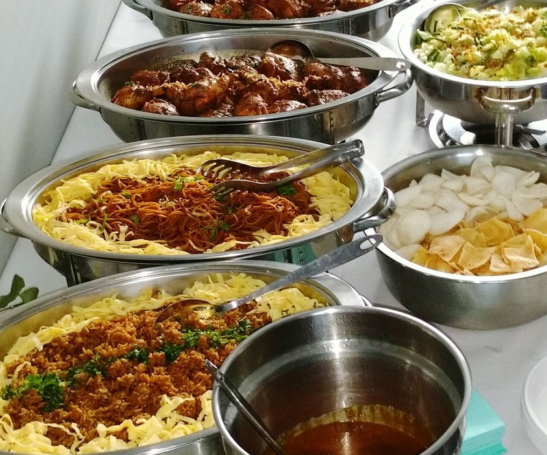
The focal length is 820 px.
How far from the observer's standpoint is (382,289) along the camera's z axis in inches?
60.5

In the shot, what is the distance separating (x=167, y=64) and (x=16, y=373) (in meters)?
1.17

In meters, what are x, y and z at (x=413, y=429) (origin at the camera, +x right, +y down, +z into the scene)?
(0.16, 0.23, 0.95)

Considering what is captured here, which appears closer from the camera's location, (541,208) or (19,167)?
(541,208)

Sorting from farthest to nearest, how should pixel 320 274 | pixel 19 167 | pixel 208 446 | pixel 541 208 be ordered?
pixel 19 167, pixel 541 208, pixel 320 274, pixel 208 446

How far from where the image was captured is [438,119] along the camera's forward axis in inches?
81.1

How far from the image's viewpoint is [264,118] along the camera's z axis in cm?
170

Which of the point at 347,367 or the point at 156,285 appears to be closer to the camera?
the point at 347,367

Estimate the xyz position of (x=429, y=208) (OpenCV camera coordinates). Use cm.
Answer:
(29, -4, 155)

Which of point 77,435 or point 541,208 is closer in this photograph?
point 77,435

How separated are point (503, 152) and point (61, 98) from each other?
119cm

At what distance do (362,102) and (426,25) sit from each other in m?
0.49

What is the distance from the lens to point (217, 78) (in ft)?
6.27

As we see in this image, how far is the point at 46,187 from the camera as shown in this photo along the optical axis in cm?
158

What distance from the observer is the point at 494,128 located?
190 cm

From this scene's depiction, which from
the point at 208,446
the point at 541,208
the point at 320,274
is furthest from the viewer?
the point at 541,208

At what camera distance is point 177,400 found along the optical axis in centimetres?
109

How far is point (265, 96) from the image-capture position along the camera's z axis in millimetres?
1856

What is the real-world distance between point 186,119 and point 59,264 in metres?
0.50

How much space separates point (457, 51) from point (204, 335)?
1.08 metres

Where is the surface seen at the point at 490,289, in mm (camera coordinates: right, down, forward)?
(339, 97, 1292)

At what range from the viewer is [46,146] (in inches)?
81.4

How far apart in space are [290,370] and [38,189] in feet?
2.61
